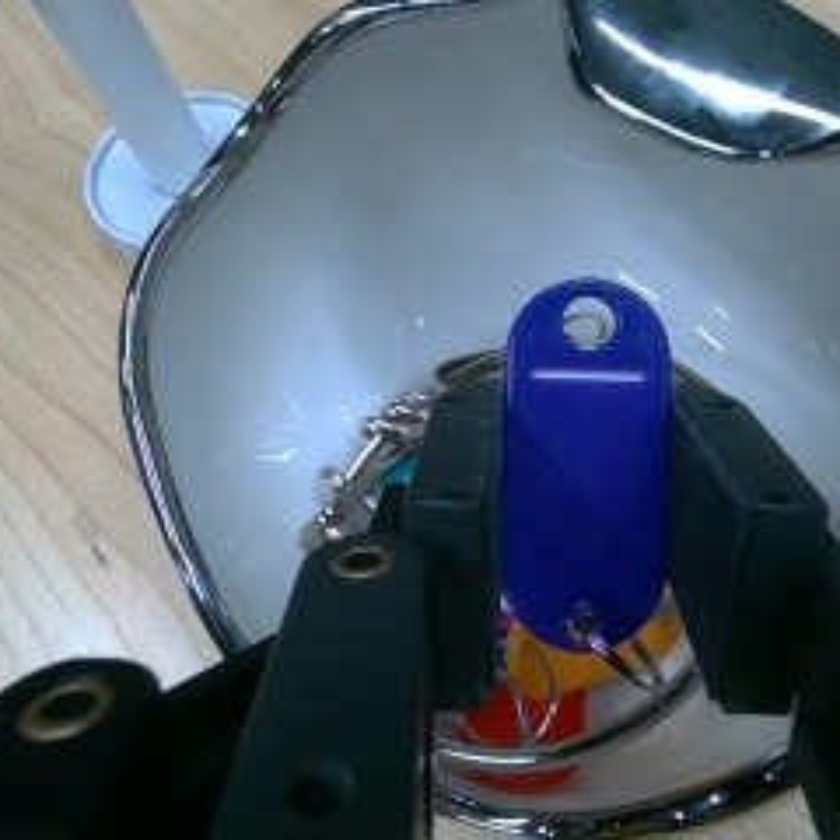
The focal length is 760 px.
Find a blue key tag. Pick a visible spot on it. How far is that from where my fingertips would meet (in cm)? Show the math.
Where the fingertips would meet: at (580, 463), depth ≈ 11.2 cm
Blue key tag: at (586, 418), depth ≈ 10.1 cm
Forward = object depth - fingertip depth = 10.1 - 11.2 = -1.1 cm
Right of the fingertips ≈ 0.0 cm
Down from the fingertips ≈ -0.7 cm
Total distance = sqrt(forward^2 + right^2 + down^2) = sqrt((-1.1)^2 + 0.0^2 + (-0.7)^2) = 1.3 cm
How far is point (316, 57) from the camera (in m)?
0.12
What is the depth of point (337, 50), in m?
0.12
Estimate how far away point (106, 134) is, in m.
0.23
